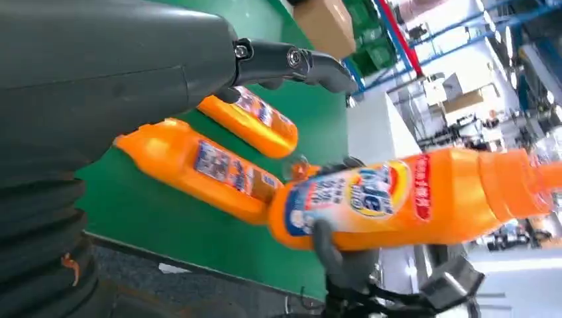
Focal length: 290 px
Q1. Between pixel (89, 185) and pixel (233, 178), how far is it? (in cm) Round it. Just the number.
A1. 16

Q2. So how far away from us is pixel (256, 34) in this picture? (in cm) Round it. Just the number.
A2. 69

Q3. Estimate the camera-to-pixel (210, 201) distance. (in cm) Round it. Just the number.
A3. 38

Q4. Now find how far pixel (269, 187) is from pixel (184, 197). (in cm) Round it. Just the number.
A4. 13

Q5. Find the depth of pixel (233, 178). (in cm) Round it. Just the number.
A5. 39

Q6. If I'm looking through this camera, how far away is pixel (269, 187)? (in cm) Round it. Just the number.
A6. 45

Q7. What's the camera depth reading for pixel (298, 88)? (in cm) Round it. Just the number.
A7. 81

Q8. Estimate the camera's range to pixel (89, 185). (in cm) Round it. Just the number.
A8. 30

